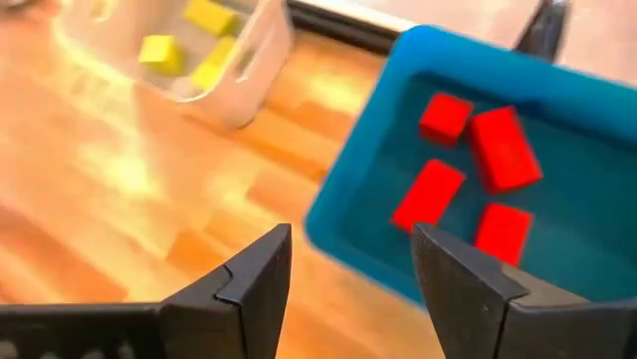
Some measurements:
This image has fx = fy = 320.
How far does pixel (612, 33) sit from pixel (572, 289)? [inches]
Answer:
Somewhere around 8.7 in.
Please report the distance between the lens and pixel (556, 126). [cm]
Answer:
26.9 cm, roughly.
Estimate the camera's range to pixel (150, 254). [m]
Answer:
Roughly 0.323 m from the viewpoint.
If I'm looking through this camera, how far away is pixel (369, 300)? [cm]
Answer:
The camera is 27.4 cm from pixel (369, 300).
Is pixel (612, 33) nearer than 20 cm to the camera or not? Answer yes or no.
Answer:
No
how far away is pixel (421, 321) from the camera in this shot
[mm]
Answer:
263 mm, roughly.
